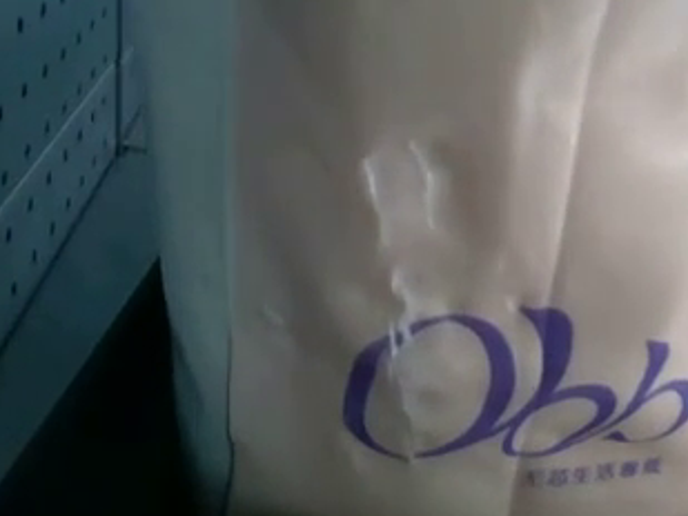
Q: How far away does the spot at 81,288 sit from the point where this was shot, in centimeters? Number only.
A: 32.8
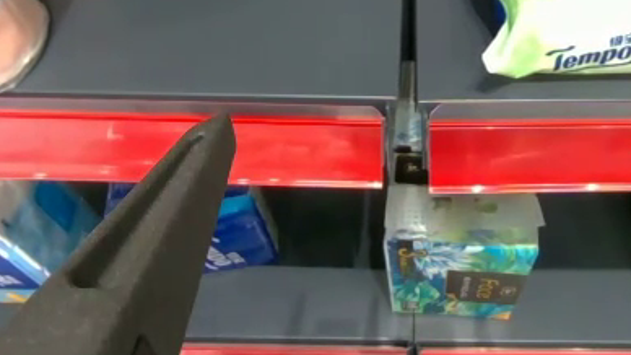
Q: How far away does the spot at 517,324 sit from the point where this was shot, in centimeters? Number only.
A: 58.1
